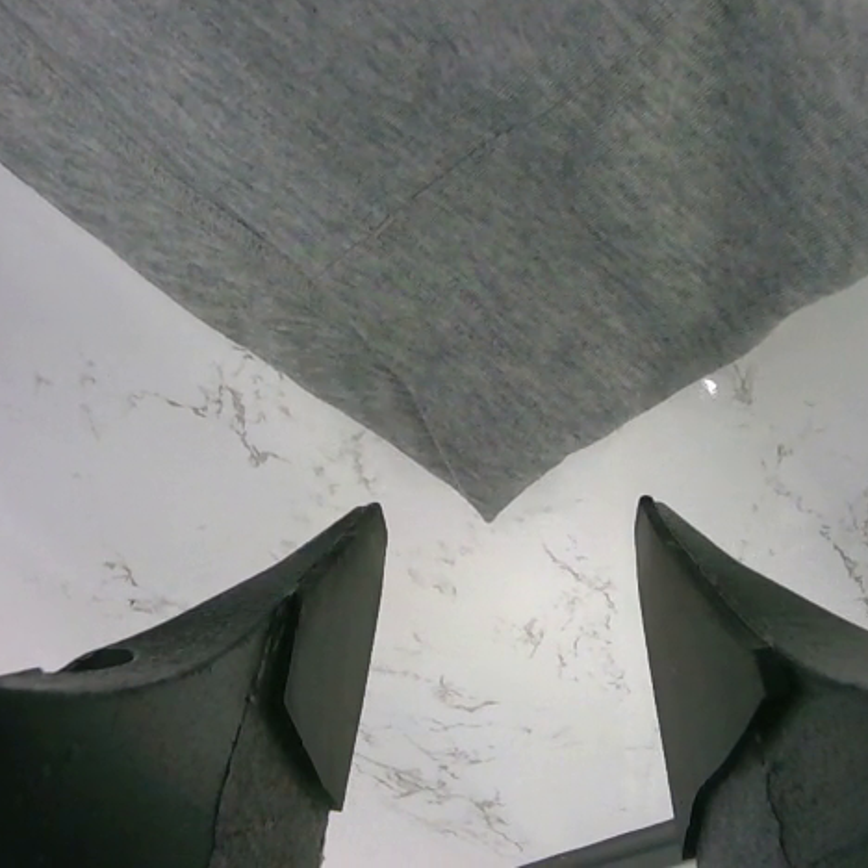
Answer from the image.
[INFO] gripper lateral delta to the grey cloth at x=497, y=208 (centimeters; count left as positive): +0.2
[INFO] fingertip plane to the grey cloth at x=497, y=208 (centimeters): 5.6
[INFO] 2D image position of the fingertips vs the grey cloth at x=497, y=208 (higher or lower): lower
